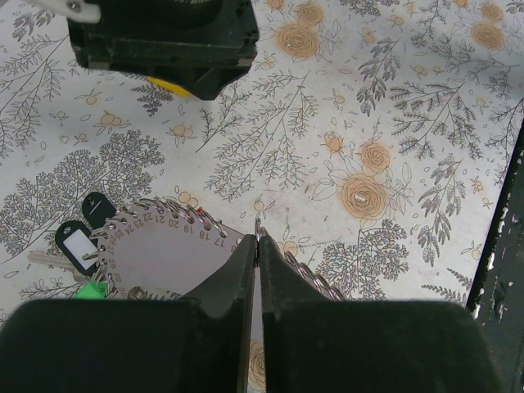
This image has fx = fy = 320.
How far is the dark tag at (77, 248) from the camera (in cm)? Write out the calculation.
Actual size ≈ 1.9 cm
Endpoints: (67, 257), (89, 239)
Apparent size = √((89 - 67)² + (257 - 239)²) = 28 px
Depth = focal length × actual size / apparent size = 320 × 1.9 / 28 = 21.7 cm
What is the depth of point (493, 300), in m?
0.246
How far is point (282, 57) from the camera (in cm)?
30.6
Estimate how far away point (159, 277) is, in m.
0.192
